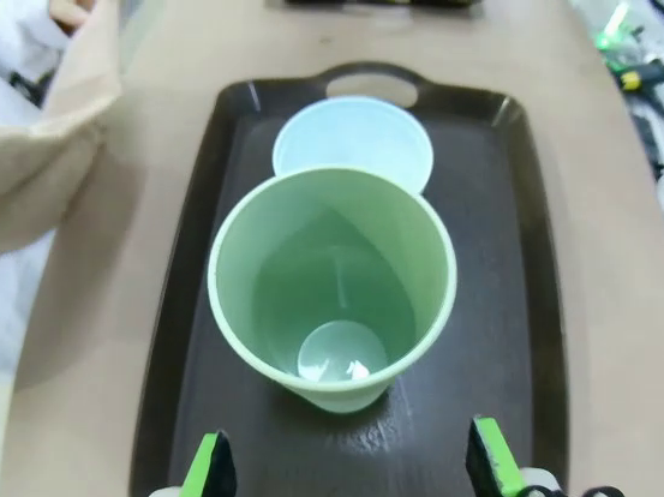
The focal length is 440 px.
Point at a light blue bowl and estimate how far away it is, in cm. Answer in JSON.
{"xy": [362, 132], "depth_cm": 31.6}
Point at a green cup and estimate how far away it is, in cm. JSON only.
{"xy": [333, 263], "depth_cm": 23.3}
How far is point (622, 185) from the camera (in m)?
0.344
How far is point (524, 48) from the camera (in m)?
0.424
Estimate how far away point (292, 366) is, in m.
0.284
